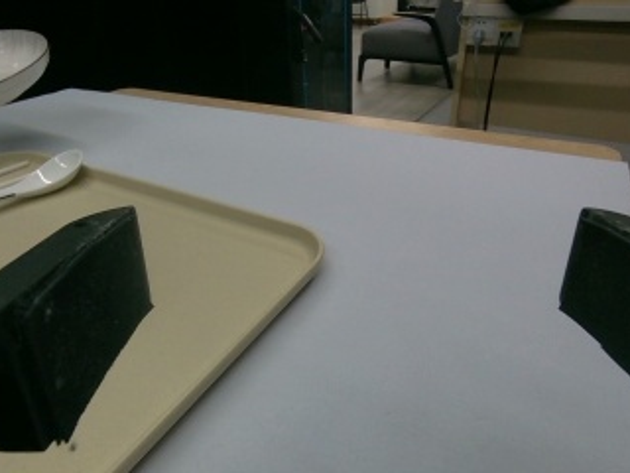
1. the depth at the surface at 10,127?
57 centimetres.
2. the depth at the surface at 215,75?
140 centimetres.
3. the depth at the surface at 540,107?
136 centimetres.
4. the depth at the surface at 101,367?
8 centimetres.
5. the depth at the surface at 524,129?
141 centimetres.
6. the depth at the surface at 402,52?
293 centimetres.
